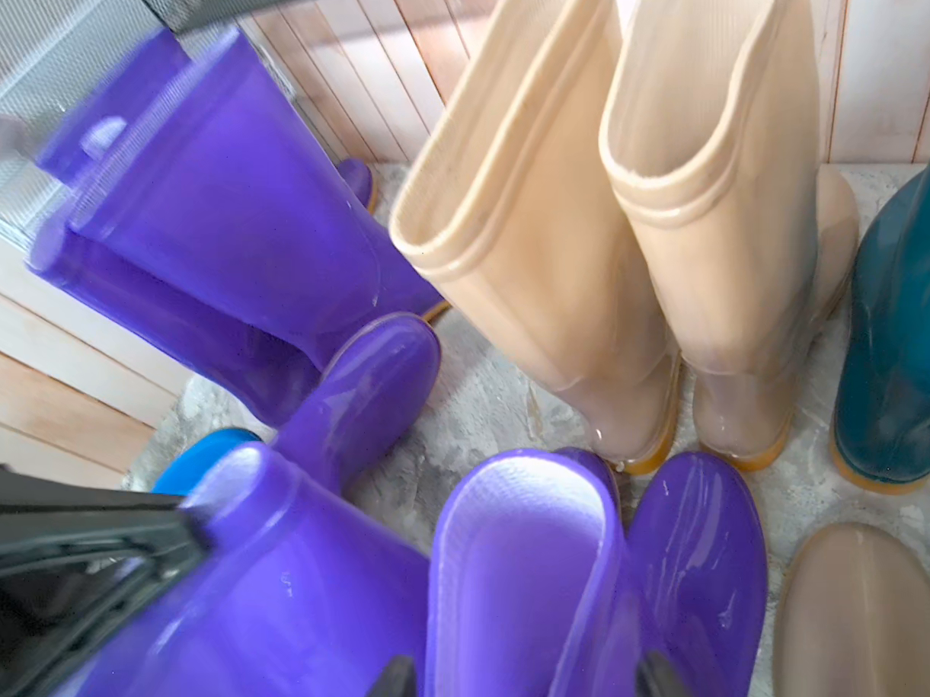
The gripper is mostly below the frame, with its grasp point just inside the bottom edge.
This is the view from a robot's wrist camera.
Along the gripper's axis, how far is the beige boot @ column 510, row 228 ahead of the jaws in millimetres? 135 millimetres
How far from the camera would you say the purple rain boot @ column 673, row 583 is in millimetres? 292 millimetres
Is the beige boot @ column 510, row 228 within 30 millimetres of the gripper's line of approach? True or false? false
gripper to the purple rain boot @ column 673, row 583: go left or go right? right
